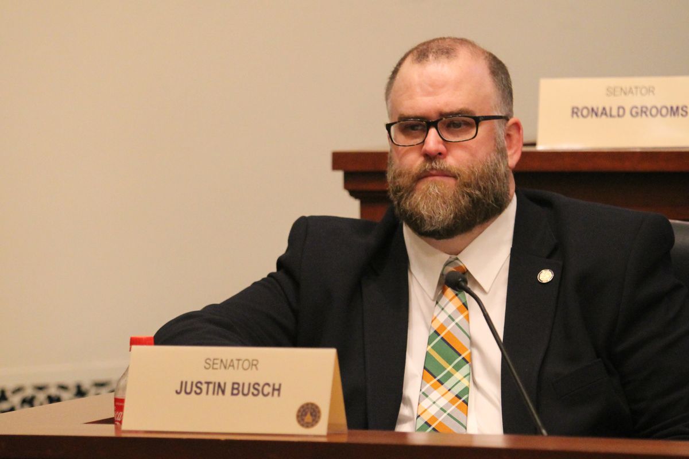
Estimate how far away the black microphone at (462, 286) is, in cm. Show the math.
Opposite edges: (446, 272), (548, 435)
Actual size parallel to the image plane ≈ 25.6 cm
Size in pixels = √((548 − 446)² + (435 − 272)²) = 192 px
Focal length ≈ 3570 px
Depth = focal length × actual size / size in pixels = 3570 × 25.6 / 192 = 476.0 cm
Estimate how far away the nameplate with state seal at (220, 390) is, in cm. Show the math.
Opposite edges: (125, 389), (342, 392)
Actual size parallel to the image plane ≈ 27.7 cm
Size in pixels = √((342 − 125)² + (392 − 389)²) = 217 px
Depth = focal length × actual size / size in pixels = 3570 × 27.7 / 217 = 455.7 cm
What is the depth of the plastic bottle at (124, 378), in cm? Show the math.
Opposite edges: (150, 336), (114, 424)
Actual size parallel to the image plane ≈ 12.7 cm
Size in pixels = √((150 − 114)² + (424 − 336)²) = 95 px
Depth = focal length × actual size / size in pixels = 3570 × 12.7 / 95 = 477.3 cm
